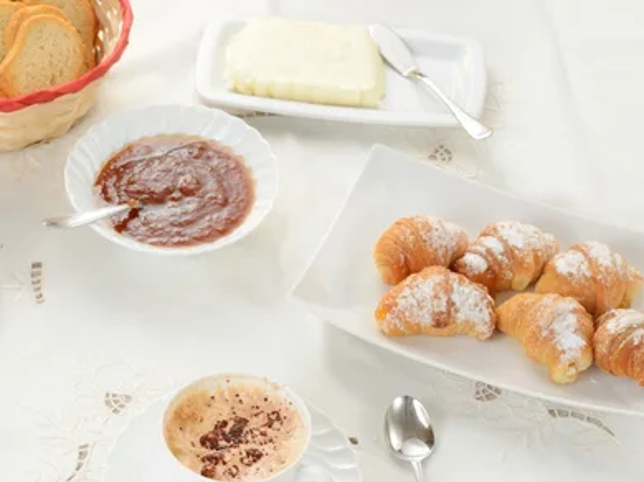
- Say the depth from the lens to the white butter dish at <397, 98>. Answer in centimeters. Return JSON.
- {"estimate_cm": 111.7}
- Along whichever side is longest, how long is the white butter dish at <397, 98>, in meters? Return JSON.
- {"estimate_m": 0.209}
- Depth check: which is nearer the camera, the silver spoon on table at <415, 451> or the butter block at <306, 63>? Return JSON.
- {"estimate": "silver spoon on table"}
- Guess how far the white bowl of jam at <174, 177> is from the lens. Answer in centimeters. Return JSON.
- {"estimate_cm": 103.1}
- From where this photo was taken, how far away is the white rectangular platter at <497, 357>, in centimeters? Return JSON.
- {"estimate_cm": 95.3}
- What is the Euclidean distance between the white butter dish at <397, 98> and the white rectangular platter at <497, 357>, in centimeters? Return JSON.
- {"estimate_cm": 24.9}
